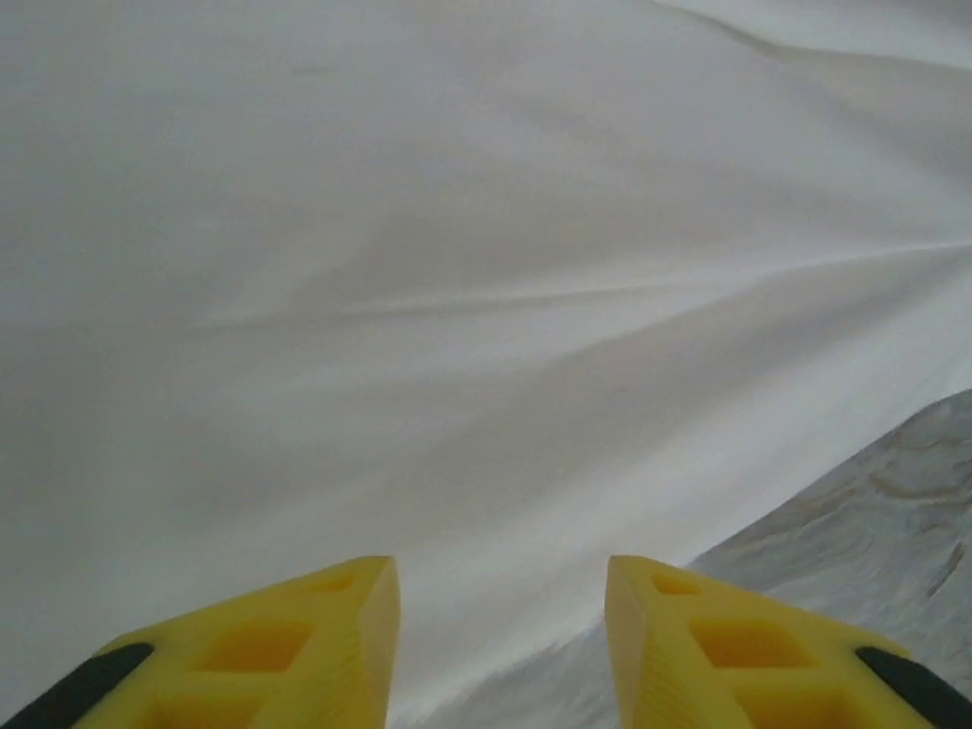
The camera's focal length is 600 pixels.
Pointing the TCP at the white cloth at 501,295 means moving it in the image up.
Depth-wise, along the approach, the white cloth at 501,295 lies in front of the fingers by 8.0 cm.
